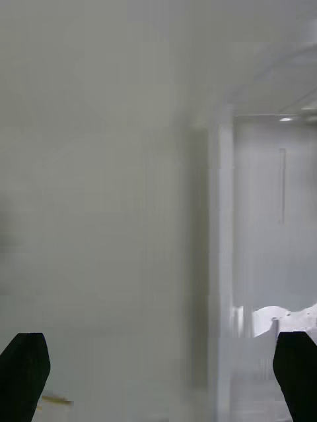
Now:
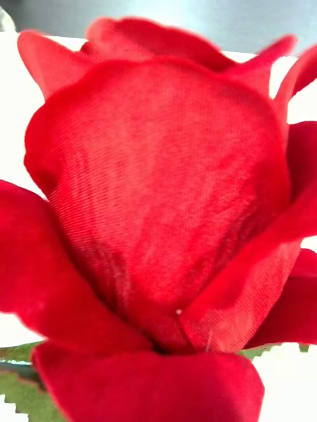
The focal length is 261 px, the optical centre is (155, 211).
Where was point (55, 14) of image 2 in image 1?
out of view
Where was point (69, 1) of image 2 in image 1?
out of view
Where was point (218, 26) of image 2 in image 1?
out of view
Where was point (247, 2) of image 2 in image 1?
out of view
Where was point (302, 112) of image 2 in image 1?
out of view
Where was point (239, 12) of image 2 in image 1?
out of view
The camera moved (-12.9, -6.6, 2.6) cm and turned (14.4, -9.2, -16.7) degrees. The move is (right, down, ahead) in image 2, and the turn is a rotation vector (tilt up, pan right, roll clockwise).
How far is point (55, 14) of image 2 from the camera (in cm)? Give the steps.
Same point in image 1: out of view, so can't triangulate
Depth ≈ 31.6 cm
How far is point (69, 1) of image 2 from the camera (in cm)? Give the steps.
Same point in image 1: out of view, so can't triangulate
Depth ≈ 31.6 cm
